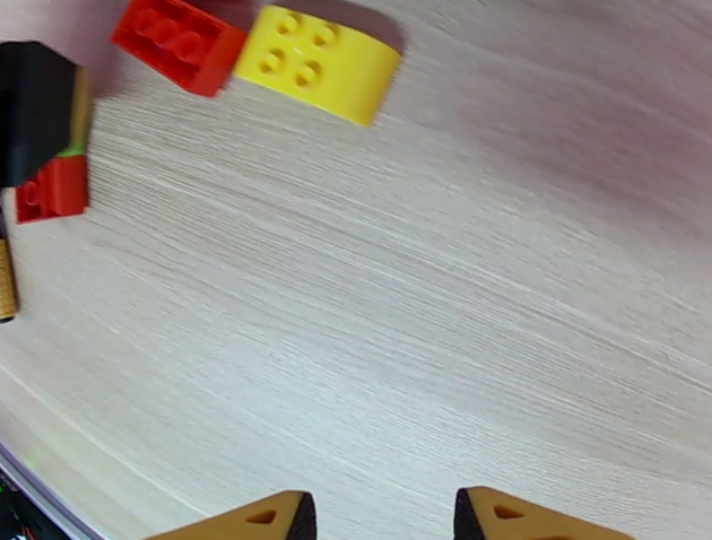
Does the spot at pixel (x=572, y=43) lie farther from the camera than the spot at pixel (x=69, y=490)?
No.
Find the depth of the spot at pixel (x=120, y=219). Report lengths in cm. A rough figure will do. Spell it out.
Twenty-two centimetres.
Check which of the spot at pixel (x=75, y=271) and the spot at pixel (x=432, y=359) is farther from the camera.
The spot at pixel (x=75, y=271).
What's the range from the camera to the spot at pixel (x=156, y=234) in cm? A rough figure will do. Spell it out.
Twenty-two centimetres.
depth from camera for the spot at pixel (x=120, y=24)
Report lengths in cm. A rough figure will do. Spell it out.
Eighteen centimetres.
